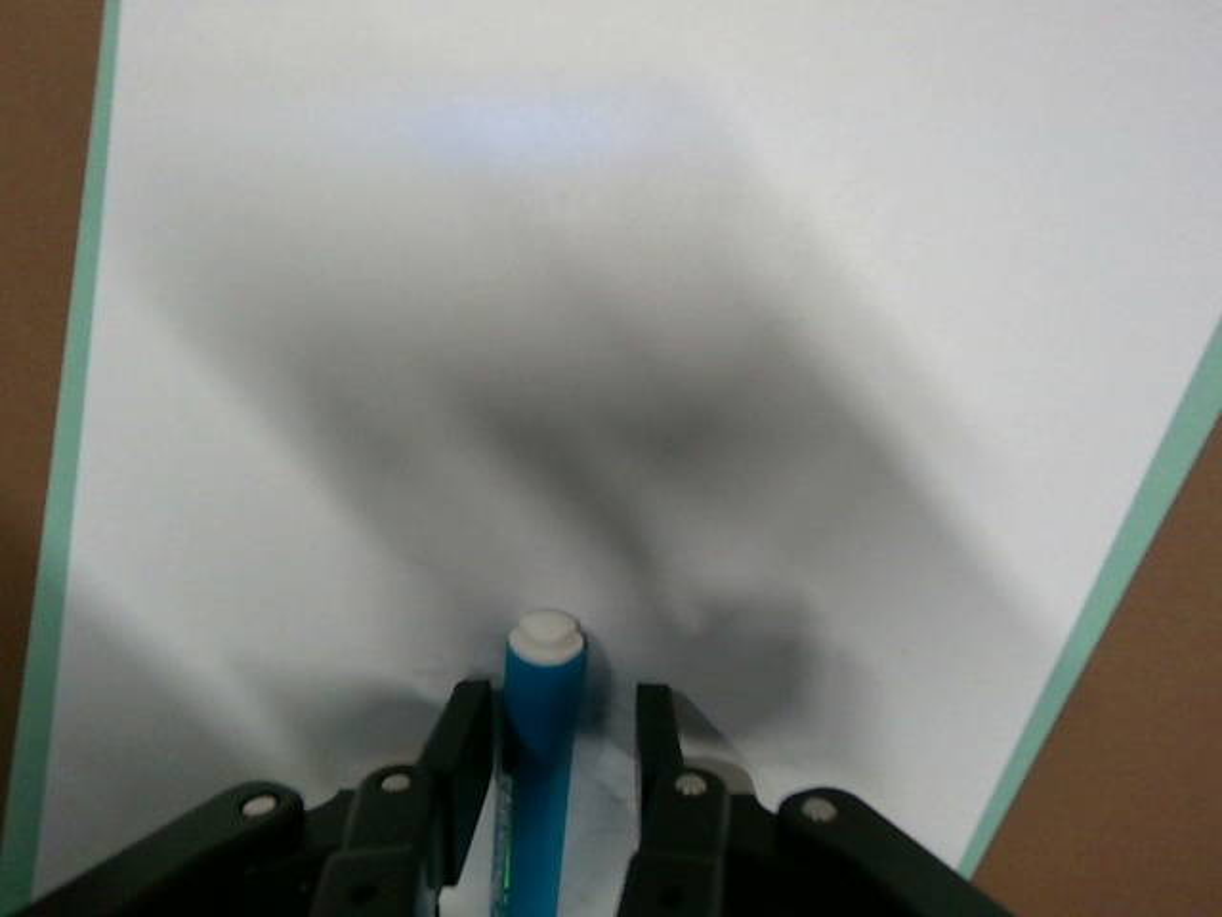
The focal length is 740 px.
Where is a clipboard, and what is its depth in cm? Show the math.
Pixel: (575, 287)
Edges: (77, 458), (1180, 458)
Apparent size = 1180 - 77 = 1103 px
Actual size: about 22.7 cm
Depth = focal length * actual size / apparent size = 740 * 22.7 / 1103 = 15.2 cm
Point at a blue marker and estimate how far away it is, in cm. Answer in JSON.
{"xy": [539, 734], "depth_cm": 15.3}
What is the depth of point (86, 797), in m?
0.175
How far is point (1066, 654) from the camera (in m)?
0.156
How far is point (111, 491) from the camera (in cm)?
15.7
